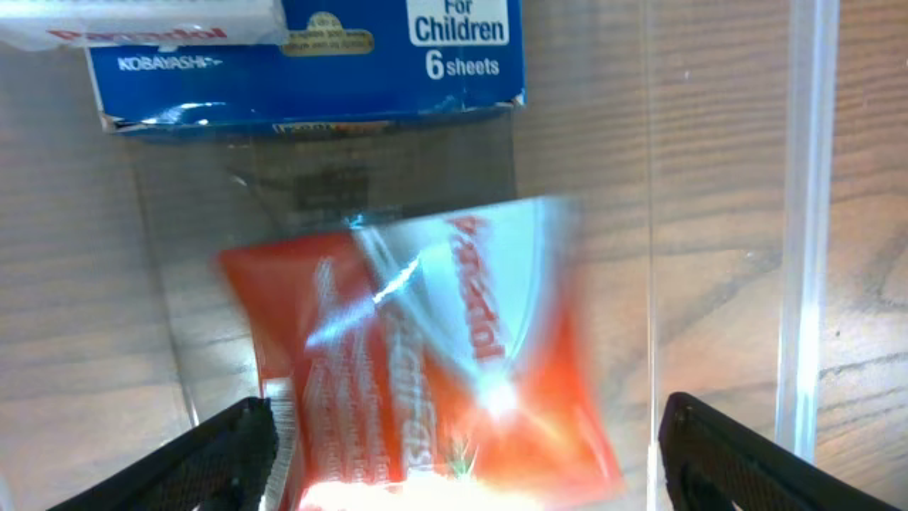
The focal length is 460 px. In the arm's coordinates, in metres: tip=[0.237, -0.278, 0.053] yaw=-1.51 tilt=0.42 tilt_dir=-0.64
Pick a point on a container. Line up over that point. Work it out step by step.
Container: at (673, 127)
Where the gripper would land: (402, 330)
Error right in the image ≈ 0.099 m
Error up in the image ≈ 0.070 m
Image right, in the arm's axes = (cos(yaw), sin(yaw)) = (cos(-1.51), sin(-1.51)) = (0.061, -0.998)
Image up, in the arm's axes = (-sin(yaw), cos(yaw)) = (0.998, 0.061)
Move = error right · image right + error up · image up = 0.099 · (0.061, -0.998) + 0.070 · (0.998, 0.061) = (0.076, -0.095) m
Goal = tip + move = (0.237, -0.278) + (0.076, -0.095) = (0.313, -0.373) m
Distance to move = √(0.076² + (-0.095)²) = 0.122 m
Already lined up (within 0.02 m)? 0.122 ≥ 0.02, so no
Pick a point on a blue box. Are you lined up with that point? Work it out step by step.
Blue box: at (244, 90)
Where the gripper would land: (402, 330)
Error right in the image ≈ -0.041 m
Error up in the image ≈ 0.069 m
Image right, in the arm's axes = (cos(yaw), sin(yaw)) = (cos(-1.51), sin(-1.51)) = (0.061, -0.998)
Image up, in the arm's axes = (-sin(yaw), cos(yaw)) = (0.998, 0.061)
Move = error right · image right + error up · image up = -0.041 · (0.061, -0.998) + 0.069 · (0.998, 0.061) = (0.066, 0.045) m
Goal = tip + move = (0.237, -0.278) + (0.066, 0.045) = (0.303, -0.233) m
Distance to move = √(0.066² + 0.045²) = 0.080 m
Lined up (within 0.02 m)? 0.080 ≥ 0.02, so no
